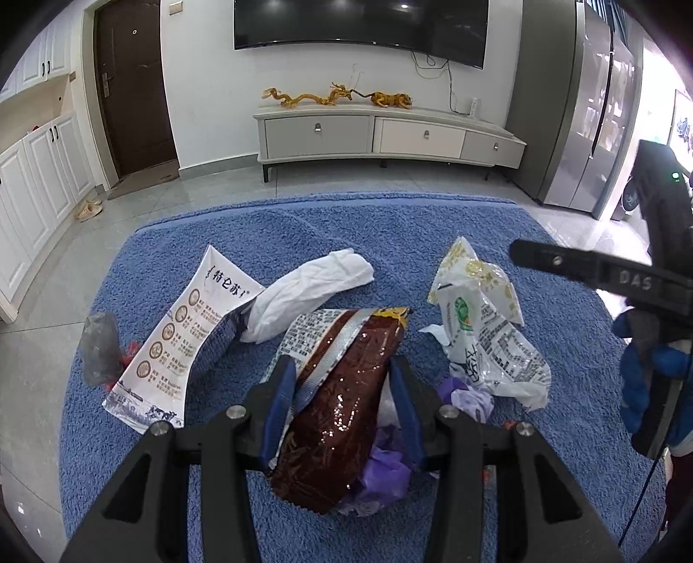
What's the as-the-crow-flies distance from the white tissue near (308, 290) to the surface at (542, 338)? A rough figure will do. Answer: Around 21cm, point to point.
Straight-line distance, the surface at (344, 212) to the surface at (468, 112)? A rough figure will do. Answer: Roughly 192cm.
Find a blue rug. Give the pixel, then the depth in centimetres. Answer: (390, 234), 28cm
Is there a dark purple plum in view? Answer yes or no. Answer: No.
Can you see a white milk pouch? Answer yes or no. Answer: Yes.
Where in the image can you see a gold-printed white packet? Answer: (472, 269)
